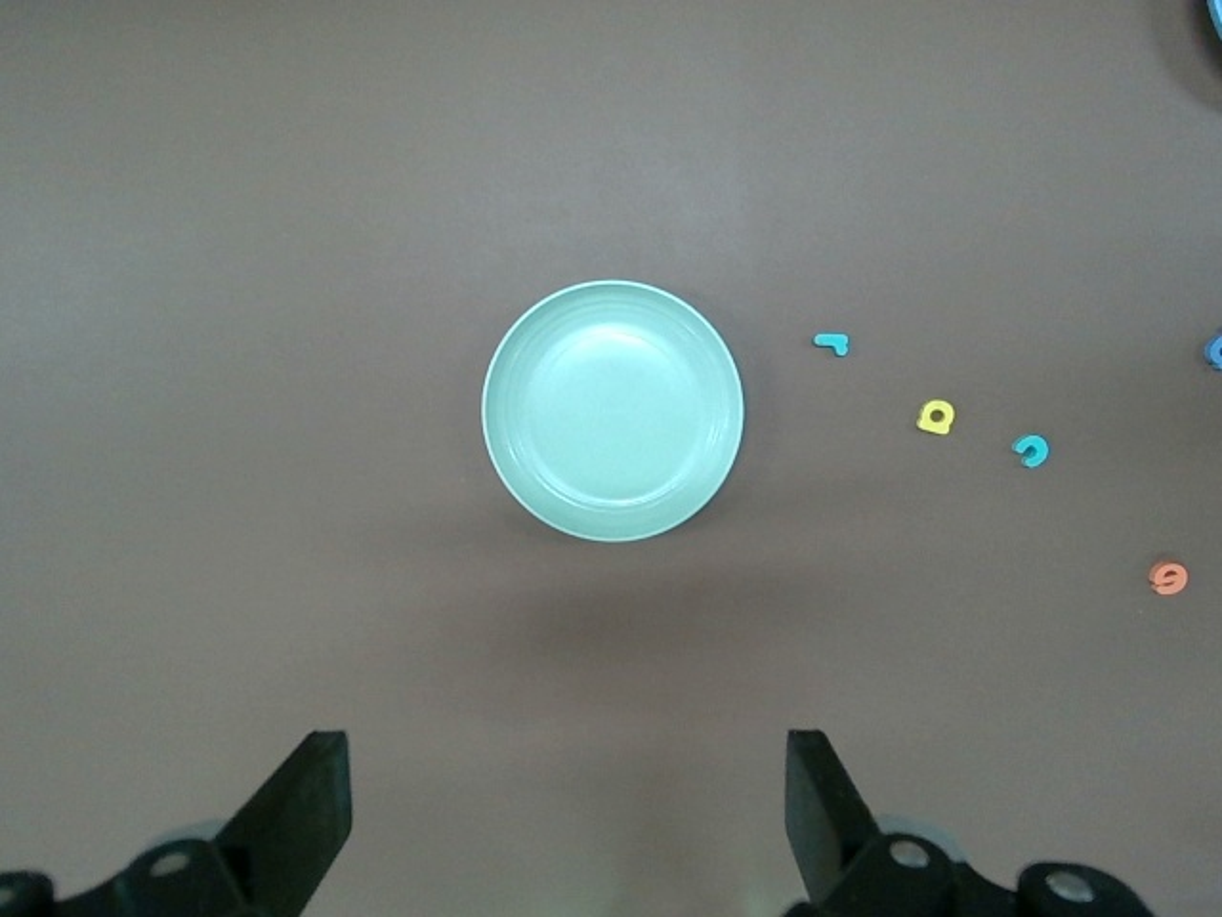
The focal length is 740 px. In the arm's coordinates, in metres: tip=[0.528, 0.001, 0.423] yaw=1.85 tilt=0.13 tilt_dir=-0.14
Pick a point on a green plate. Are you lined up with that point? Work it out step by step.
Green plate: at (613, 409)
Spot straight below the gripper: (632, 434)
Gap right in the image ~ -0.014 m
Gap up in the image ~ 0.020 m
Image right, in the arm's axes = (cos(yaw), sin(yaw)) = (cos(1.85), sin(1.85)) = (-0.276, 0.961)
Image up, in the arm's axes = (-sin(yaw), cos(yaw)) = (-0.961, -0.276)
Move = gap right * image right + gap up * image up = -0.014 * (-0.276, 0.961) + 0.020 * (-0.961, -0.276) = (-0.015, -0.019) m
Target = tip + move = (0.528, 0.001) + (-0.015, -0.019) = (0.513, -0.018) m
Distance to move = sqrt((-0.015)**2 + (-0.019)**2) = 0.024 m
Lined up (within 0.02 m)? 0.024 >= 0.02, so no
